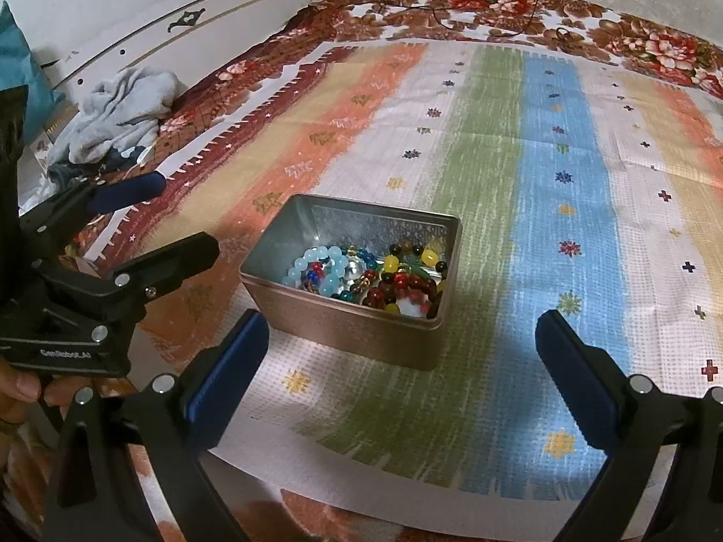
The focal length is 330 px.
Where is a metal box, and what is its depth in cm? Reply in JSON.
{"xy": [309, 220], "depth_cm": 28.8}
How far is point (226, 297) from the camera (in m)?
0.274
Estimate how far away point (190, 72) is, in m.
0.746
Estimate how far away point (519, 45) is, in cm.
70.3
